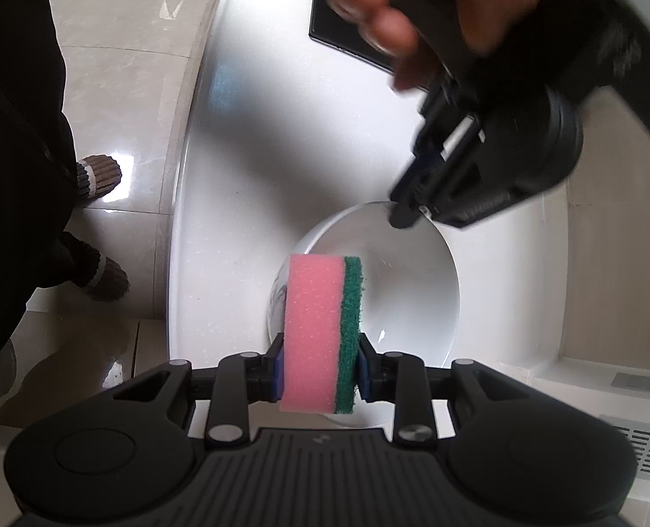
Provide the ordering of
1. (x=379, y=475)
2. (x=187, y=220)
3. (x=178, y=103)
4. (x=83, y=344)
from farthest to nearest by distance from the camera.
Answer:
1. (x=178, y=103)
2. (x=83, y=344)
3. (x=187, y=220)
4. (x=379, y=475)

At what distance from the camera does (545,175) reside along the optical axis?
9.1cm

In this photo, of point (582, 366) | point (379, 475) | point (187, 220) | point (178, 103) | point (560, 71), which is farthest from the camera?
point (178, 103)

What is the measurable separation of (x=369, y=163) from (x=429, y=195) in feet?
0.495

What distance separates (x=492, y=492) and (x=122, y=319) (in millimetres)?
1040

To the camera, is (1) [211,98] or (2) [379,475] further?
(1) [211,98]

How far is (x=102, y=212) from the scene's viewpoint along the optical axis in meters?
0.820

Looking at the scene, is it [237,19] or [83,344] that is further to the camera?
[83,344]

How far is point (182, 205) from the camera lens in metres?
0.211

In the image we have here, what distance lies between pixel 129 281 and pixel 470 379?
3.306 feet

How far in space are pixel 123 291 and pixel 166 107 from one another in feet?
2.030

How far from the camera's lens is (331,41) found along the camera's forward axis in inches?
10.48

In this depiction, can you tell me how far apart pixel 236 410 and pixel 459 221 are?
12.7 centimetres

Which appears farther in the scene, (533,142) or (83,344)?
(83,344)

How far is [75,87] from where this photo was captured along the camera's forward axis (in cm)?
73.2

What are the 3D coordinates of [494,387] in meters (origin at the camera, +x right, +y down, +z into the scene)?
(0.045, 0.033, 0.074)

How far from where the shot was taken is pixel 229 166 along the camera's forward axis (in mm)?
229

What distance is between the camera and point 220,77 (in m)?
0.221

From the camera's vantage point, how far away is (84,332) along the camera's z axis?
73.8cm

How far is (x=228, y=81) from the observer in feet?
0.738

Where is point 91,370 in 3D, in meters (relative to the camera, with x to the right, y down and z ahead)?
(-0.530, 0.242, 0.567)

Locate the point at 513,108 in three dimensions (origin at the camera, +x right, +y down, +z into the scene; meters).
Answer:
(0.070, -0.058, 0.096)

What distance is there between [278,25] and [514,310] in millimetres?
490
